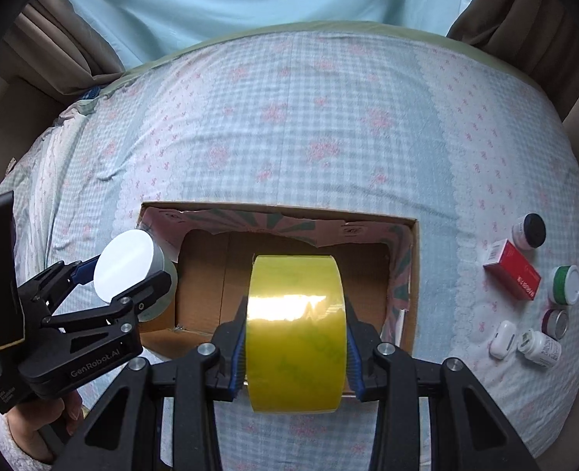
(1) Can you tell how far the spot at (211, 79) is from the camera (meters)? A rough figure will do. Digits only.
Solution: 0.41
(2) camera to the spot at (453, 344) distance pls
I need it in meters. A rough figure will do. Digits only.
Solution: 0.24
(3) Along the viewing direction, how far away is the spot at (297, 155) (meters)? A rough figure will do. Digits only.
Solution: 0.33
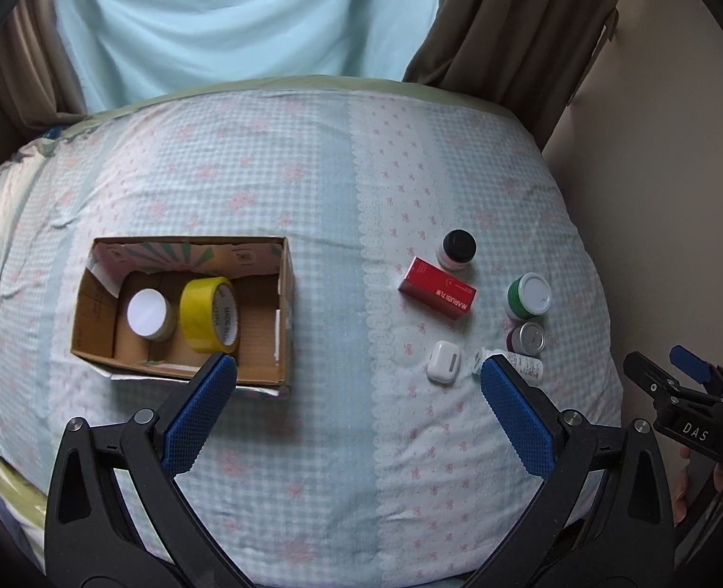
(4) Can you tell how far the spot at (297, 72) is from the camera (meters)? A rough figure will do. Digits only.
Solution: 0.74
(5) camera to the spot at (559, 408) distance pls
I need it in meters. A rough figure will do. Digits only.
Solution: 0.38
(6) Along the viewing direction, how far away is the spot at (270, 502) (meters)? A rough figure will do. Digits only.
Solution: 0.30
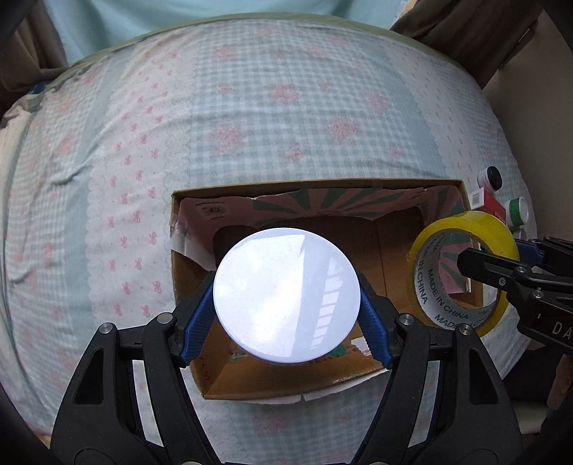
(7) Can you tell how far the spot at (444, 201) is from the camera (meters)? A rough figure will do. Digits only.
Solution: 0.24
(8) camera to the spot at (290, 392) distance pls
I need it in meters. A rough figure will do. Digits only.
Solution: 0.14
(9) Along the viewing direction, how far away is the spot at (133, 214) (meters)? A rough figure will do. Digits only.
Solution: 0.24
